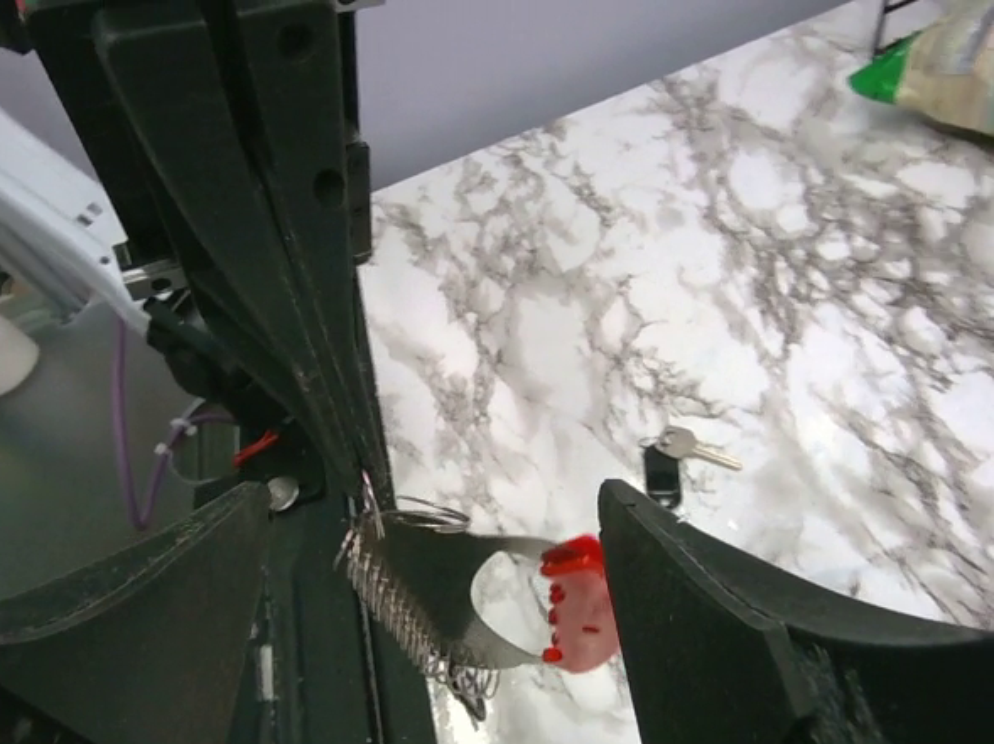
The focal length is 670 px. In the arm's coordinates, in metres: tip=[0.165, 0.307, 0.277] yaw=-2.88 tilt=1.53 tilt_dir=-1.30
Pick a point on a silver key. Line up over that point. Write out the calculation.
Silver key: at (677, 442)
Where the gripper would land: (581, 736)
Offset right in the picture ≈ 0.085 m
Offset up in the picture ≈ 0.169 m
Picture right, in the arm's axes = (cos(yaw), sin(yaw)) = (cos(-2.88), sin(-2.88)) = (-0.966, -0.259)
Picture up, in the arm's axes = (-sin(yaw), cos(yaw)) = (0.259, -0.966)
Move = offset right × picture right + offset up × picture up = 0.085 × (-0.966, -0.259) + 0.169 × (0.259, -0.966) = (-0.038, -0.185) m
Target = tip + move = (0.165, 0.307) + (-0.038, -0.185) = (0.127, 0.122) m
Distance to move = √((-0.038)² + (-0.185)²) = 0.189 m
Lined up before the move (within 0.02 m)? 0.189 ≥ 0.02, so no
